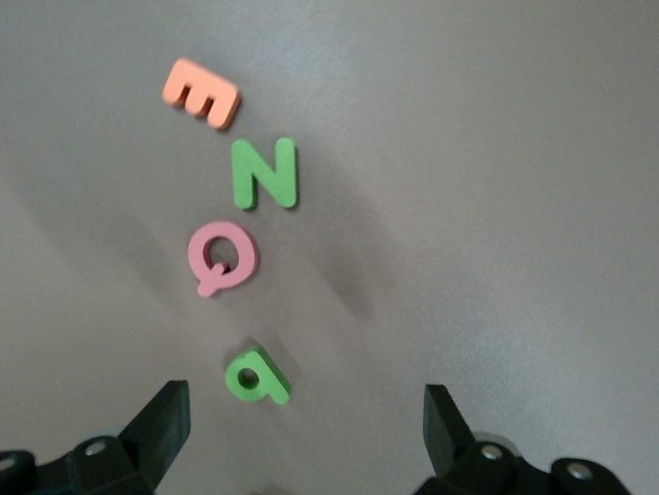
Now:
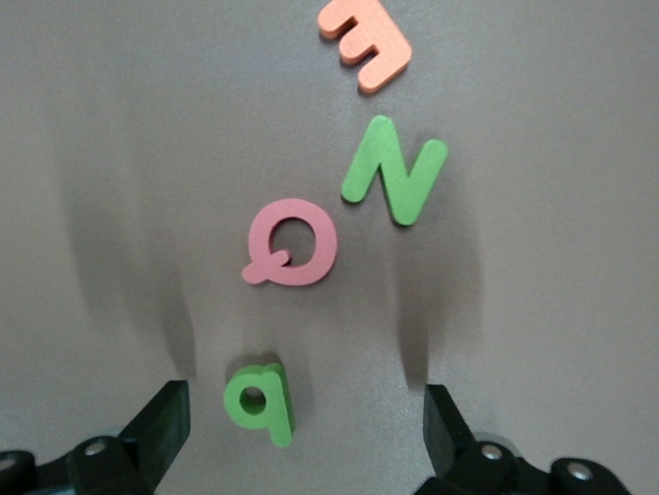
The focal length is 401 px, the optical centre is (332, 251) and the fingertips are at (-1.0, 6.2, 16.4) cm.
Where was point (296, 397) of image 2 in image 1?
[281, 364]
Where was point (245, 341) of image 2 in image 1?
[225, 337]
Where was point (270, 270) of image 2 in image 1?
[216, 281]
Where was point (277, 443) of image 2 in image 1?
[280, 402]
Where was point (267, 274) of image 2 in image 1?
[215, 285]
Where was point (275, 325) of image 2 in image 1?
[241, 318]
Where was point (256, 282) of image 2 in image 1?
[210, 293]
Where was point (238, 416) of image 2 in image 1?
[241, 393]
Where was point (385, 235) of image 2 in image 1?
[284, 220]
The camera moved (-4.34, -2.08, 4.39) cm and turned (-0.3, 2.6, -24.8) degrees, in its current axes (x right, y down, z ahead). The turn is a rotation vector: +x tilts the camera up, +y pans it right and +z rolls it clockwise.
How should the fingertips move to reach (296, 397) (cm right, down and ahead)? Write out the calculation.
Match in image 1: (281, 364)
Lens distortion: small
Corrected for the turn = (281, 364) rotated by (0.3, -2.6, 24.8) degrees = (220, 327)
Parallax in x = 220 − 296 = -76 px
Pixels from centre = 220 − 332 = -112 px
Depth = (focal length × move right − pixels from centre × move ahead) / parallax = (401 × (-4.34) − (-112) × 4.39) / (-76) = (-1740.34 − (-491.68)) / (-76) = -1248.66 / (-76) = 16.4 cm
Right of the camera = (x − centre x) × depth / focal length = (296 − 332) × 16.4 / 401 = -1.5 cm
Down from the camera = (y − centre y) × depth / focal length = (397 − 251) × 16.4 / 401 = 6.0 cm
Offset = (right, down, depth) − fingertips = (-1.5, 6.0, 16.4) − (-1.0, 6.2, 16.4) = (-0.5, -0.2, 0.0) cm
Between the fingers? yes
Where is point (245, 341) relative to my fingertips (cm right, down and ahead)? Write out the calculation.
Match in image 1: (225, 337)
Lens distortion: small
Corrected for the turn = (225, 337) rotated by (0.3, -2.6, 24.8) degrees = (180, 279)
Parallax in x = 180 − 245 = -65 px
Pixels from centre = 180 − 332 = -152 px
Depth = (focal length × move right − pixels from centre × move ahead) / parallax = (401 × (-4.34) − (-152) × 4.39) / (-65) = (-1740.34 − (-667.28)) / (-65) = -1073.06 / (-65) = 16.5 cm
Right of the camera = (x − centre x) × depth / focal length = (245 − 332) × 16.5 / 401 = -3.6 cm
Down from the camera = (y − centre y) × depth / focal length = (341 − 251) × 16.5 / 401 = 3.7 cm
Offset = (right, down, depth) − fingertips = (-3.6, 3.7, 16.5) − (-1.0, 6.2, 16.4) = (-2.6, -2.5, 0.1) cm
Between the fingers? no
